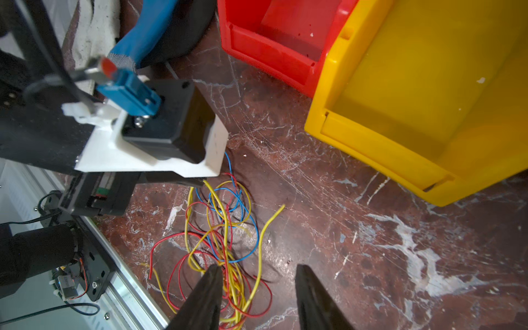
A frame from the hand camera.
Prompt: Determine if the end effector, advanced 300mm along its pointing direction, would still be short of the red bin at (279, 35). Answer yes or no.
Response: No.

Prompt: For pointing straight at the yellow bin at (420, 103), is the needed shift up or down in the camera frame? Answer in a sentence.
Response: It's up.

Prompt: How much up-down offset separates the red bin at (279, 35) from the TCP's approach line in the tool frame? Tell me briefly.
Response: 119mm up.

Prompt: Align with the red bin at (279, 35): left or right? Answer in a sentence.
Response: For the red bin at (279, 35), it's right.

Prompt: Relative to the gripper, how far over to the left or right is the yellow bin at (420, 103)? Tell me briefly.
Response: Roughly 146mm to the right for the yellow bin at (420, 103).

Prompt: Would the yellow bin at (420, 103) remain out ahead of the end effector after it moves 50mm forward? Answer yes or no.
Response: Yes.

